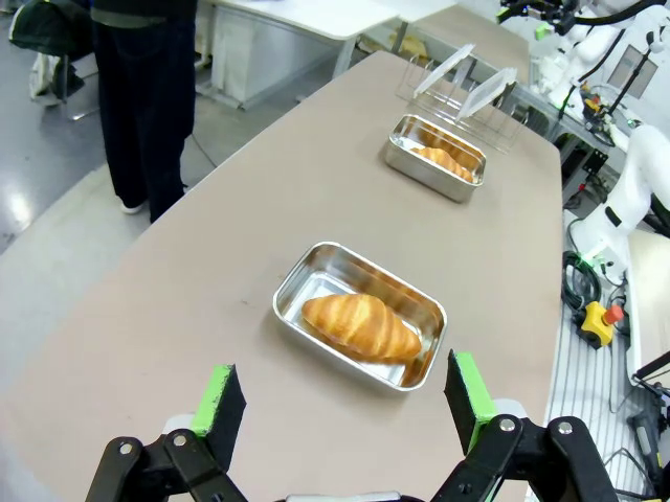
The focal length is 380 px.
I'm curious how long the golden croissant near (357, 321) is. Approximately 138 mm.
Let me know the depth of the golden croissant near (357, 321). Roughly 422 mm.
